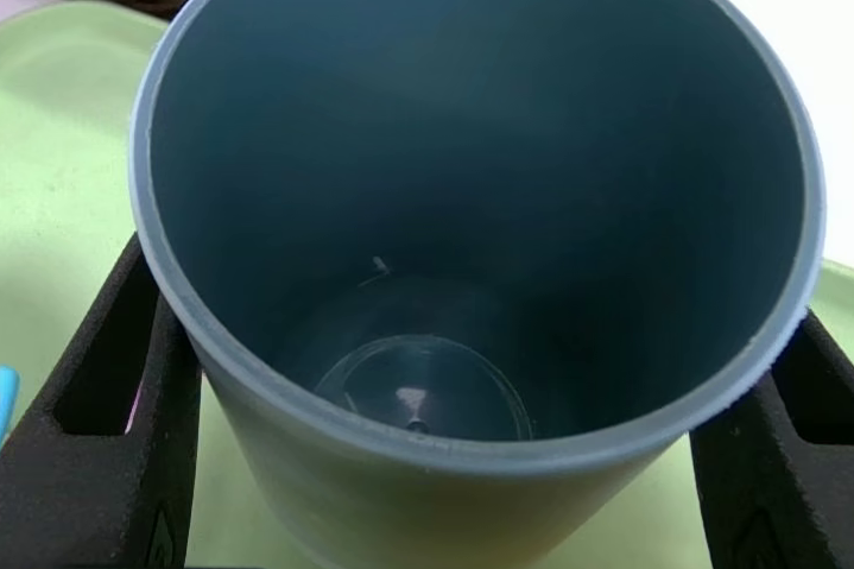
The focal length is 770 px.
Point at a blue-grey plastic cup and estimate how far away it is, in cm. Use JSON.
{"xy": [476, 166], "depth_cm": 13.3}
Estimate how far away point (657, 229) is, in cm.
11.0
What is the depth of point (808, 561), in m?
0.07
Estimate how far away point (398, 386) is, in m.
0.16
